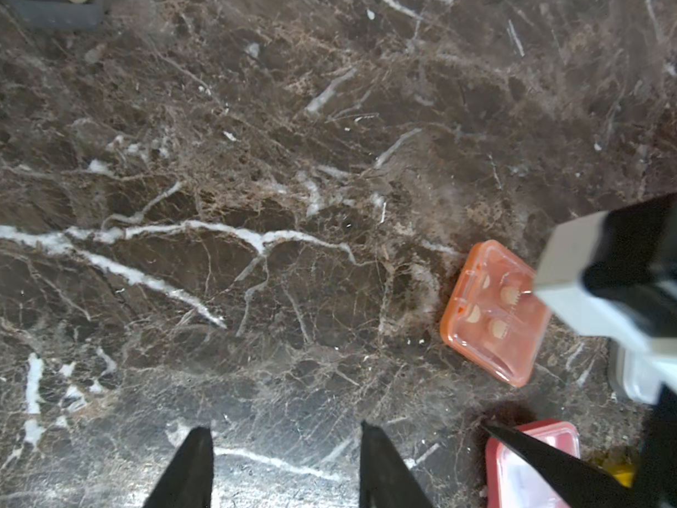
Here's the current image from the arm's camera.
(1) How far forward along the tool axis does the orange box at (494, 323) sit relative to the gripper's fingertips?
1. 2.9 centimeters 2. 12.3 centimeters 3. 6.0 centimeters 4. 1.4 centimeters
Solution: 2. 12.3 centimeters
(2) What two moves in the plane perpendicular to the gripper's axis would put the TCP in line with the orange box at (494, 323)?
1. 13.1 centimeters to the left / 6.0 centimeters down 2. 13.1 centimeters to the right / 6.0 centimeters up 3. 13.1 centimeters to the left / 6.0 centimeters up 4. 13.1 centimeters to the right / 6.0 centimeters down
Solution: 4. 13.1 centimeters to the right / 6.0 centimeters down
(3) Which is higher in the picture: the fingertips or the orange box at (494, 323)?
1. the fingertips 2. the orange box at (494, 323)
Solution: 2. the orange box at (494, 323)
